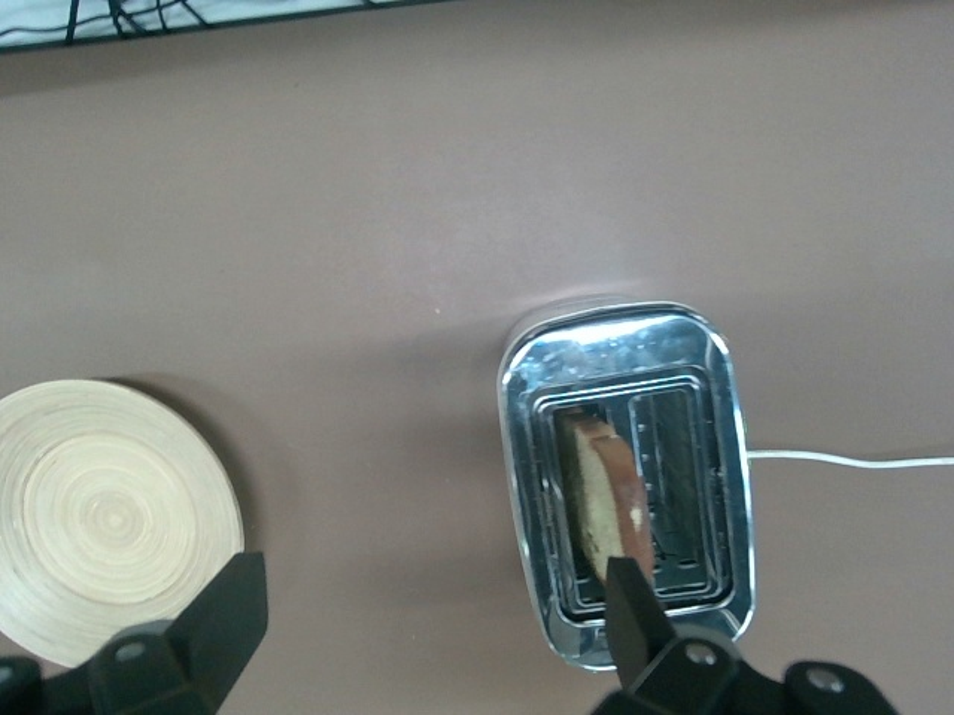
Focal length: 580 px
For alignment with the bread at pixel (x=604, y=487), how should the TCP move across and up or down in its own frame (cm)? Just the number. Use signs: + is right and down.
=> 8.5, 3.6
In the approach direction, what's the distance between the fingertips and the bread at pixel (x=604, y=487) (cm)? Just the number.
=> 17.1
